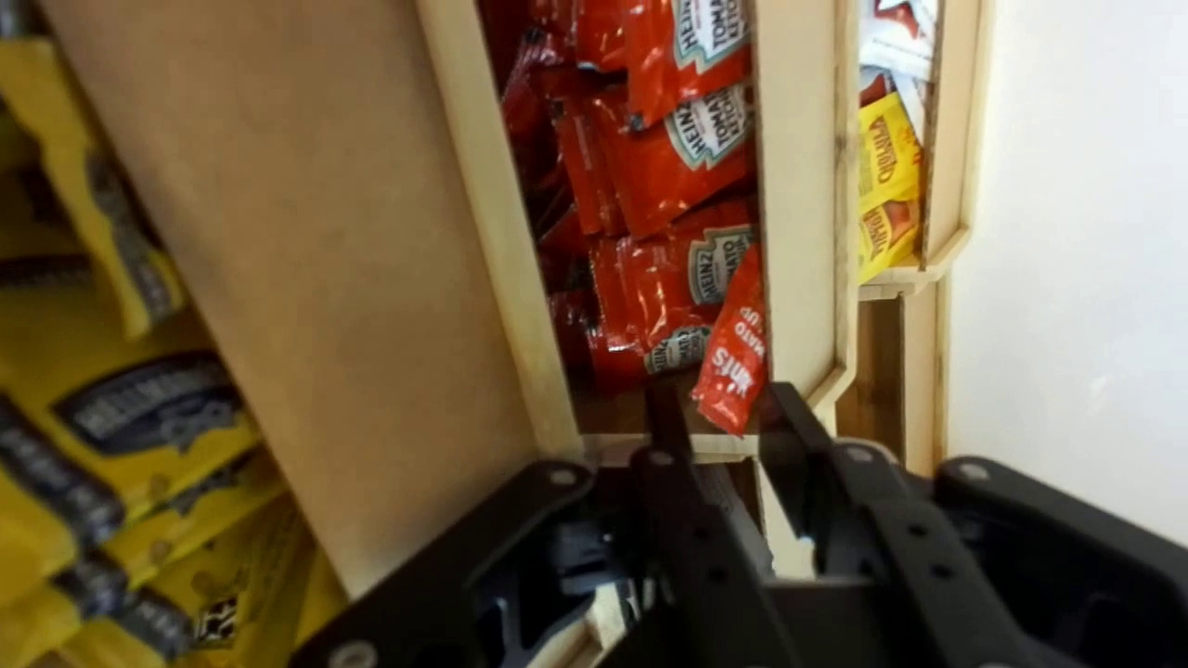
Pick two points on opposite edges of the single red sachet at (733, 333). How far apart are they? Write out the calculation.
True size ≈ 1.5 cm
Endpoints: (714, 327), (766, 345)
Size in pixels = sqrt((766 - 714)^2 + (345 - 327)^2) = 55 px
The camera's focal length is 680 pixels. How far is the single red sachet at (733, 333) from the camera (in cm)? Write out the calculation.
Depth = focal length * true size / size in pixels = 680 * 1.5 / 55 = 18.5 cm
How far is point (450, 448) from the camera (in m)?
0.102
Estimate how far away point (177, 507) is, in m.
0.078
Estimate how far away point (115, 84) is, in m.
0.067
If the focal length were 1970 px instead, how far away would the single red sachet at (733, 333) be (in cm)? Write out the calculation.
Depth = focal length * true size / size in pixels = 1970 * 1.5 / 55 = 53.7 cm
